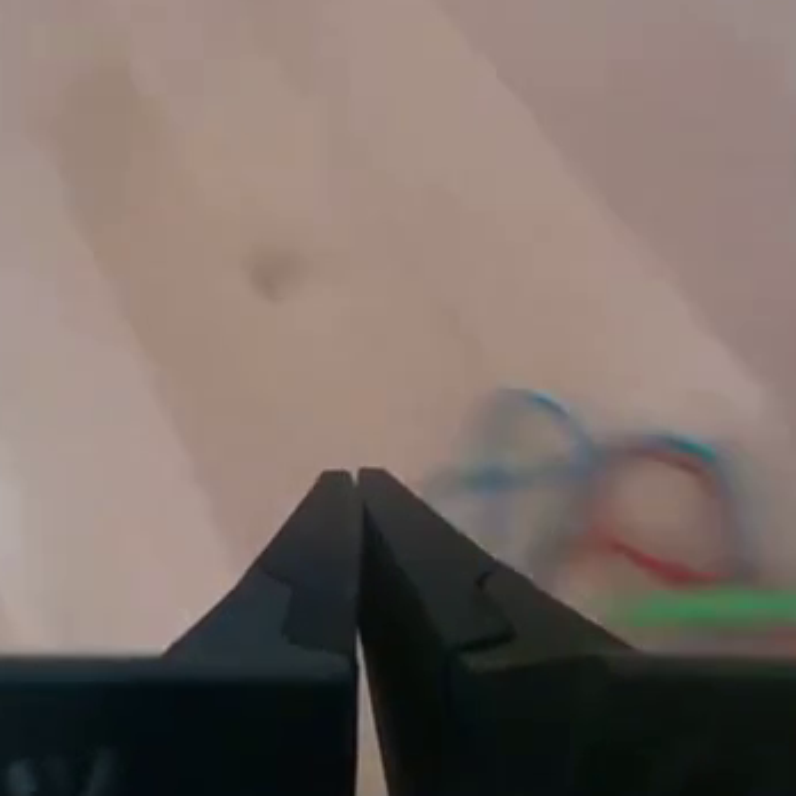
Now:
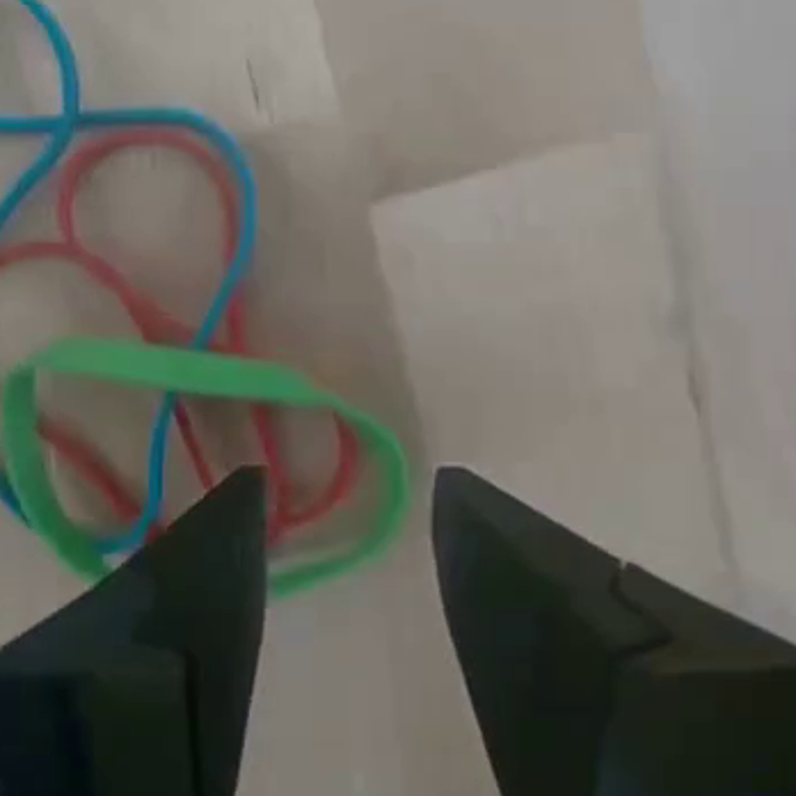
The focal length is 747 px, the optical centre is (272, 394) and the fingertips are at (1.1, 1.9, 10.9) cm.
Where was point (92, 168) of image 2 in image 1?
[608, 488]
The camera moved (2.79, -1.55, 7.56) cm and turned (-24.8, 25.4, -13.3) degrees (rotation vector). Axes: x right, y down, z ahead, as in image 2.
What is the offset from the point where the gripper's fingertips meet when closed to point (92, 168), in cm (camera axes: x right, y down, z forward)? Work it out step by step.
Same point in image 1: (608, 488)
Lens distortion: small
Corrected for the turn = (608, 488) rotated by (24.8, -25.4, 13.3) degrees = (267, 194)
Parallax in x = 267 - 92 = 175 px
Pixels from centre = 267 - 272 = -5 px
Depth = (focal length * move right - pixels from centre * move ahead) / parallax = (747 * 2.79 - (-5) * 7.56) / 175 = (2084.13 - (-37.8)) / 175 = 2121.93 / 175 = 12.1 cm
Right of the camera = (x - centre x) * depth / focal length = (92 - 272) * 12.1 / 747 = -2.9 cm
Down from the camera = (y - centre y) * depth / focal length = (168 - 394) * 12.1 / 747 = -3.7 cm
Offset = (right, down, depth) - fingertips = (-2.9, -3.7, 12.1) - (1.1, 1.9, 10.9) = (-4.0, -5.6, 1.2) cm
Would the fingertips close on that exact spot? no
